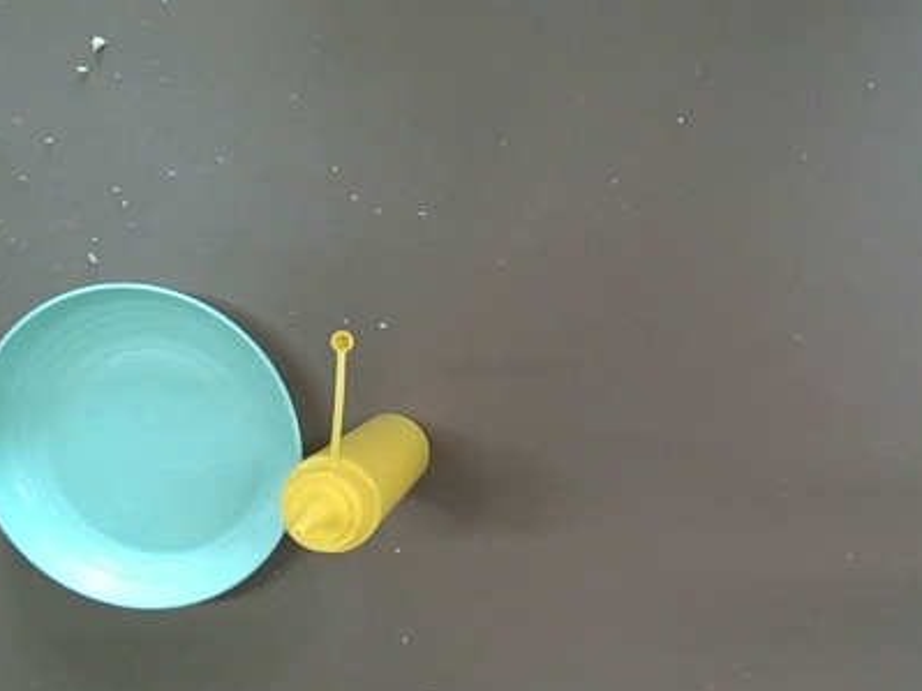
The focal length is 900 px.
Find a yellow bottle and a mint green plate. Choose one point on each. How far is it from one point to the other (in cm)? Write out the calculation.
Yellow bottle: pixel (357, 486), depth ≈ 41.4 cm
Mint green plate: pixel (125, 444), depth ≈ 55.3 cm
Gap in the image plane ≈ 18.2 cm
Depth gap = 55.3 − 41.4 = 13.9 cm
Total distance = √(gap in the image plane² + depth gap²) = √(18.2² + 13.9²) = 22.9 cm
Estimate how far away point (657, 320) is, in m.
0.55
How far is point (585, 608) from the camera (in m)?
0.58
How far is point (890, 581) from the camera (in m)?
0.57
